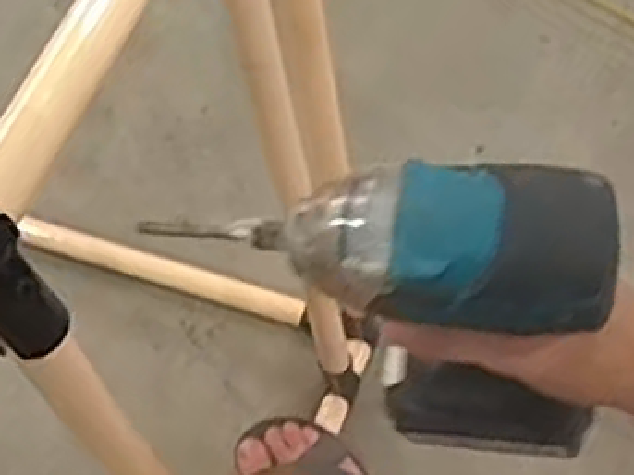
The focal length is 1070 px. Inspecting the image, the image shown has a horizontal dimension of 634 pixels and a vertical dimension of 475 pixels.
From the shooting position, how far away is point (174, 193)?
123.9 cm

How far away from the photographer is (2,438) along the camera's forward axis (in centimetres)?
112.5

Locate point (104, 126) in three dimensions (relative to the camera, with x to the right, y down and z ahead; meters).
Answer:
(-0.246, -0.129, 1.259)

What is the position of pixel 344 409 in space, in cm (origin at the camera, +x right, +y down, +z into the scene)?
(2.7, 16.7, 104.6)

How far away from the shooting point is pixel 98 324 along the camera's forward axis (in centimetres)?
113.8

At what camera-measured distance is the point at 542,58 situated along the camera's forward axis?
4.143 ft

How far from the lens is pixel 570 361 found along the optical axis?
452mm

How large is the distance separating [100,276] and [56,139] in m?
0.732

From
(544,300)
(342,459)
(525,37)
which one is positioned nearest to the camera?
(544,300)

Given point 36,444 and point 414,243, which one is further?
point 36,444

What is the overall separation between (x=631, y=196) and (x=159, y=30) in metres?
0.584

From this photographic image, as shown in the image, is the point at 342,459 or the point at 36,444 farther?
the point at 36,444

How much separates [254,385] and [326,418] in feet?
0.300

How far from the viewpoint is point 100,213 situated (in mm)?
1220

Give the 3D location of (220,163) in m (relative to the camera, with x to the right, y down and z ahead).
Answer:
(-0.111, -0.086, 1.253)

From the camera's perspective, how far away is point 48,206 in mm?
1212

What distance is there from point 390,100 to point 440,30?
0.133m

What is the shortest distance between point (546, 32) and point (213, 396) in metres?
0.590

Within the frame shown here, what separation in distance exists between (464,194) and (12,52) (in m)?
0.961

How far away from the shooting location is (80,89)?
46.5 cm

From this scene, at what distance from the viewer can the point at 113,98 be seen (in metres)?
1.267

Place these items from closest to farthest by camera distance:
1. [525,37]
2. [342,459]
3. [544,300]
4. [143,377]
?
[544,300] → [342,459] → [143,377] → [525,37]
